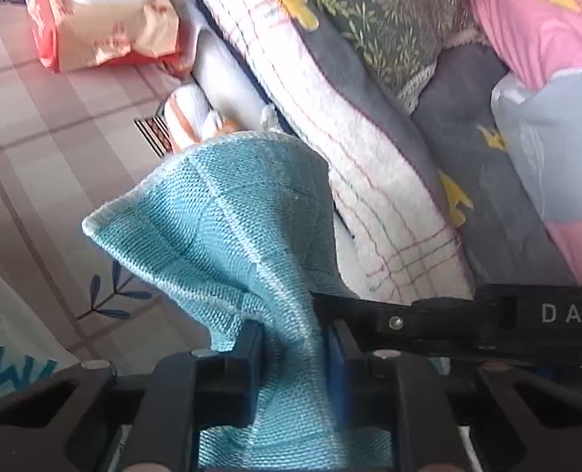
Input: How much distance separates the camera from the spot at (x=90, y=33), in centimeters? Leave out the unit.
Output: 33.7
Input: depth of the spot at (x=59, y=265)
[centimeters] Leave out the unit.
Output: 28.2
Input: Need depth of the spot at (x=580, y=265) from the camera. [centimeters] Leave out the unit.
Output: 49.1
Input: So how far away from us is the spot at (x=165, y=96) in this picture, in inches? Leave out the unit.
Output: 15.3
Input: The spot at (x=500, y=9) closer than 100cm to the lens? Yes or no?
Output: Yes
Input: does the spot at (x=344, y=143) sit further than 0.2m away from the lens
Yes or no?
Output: Yes
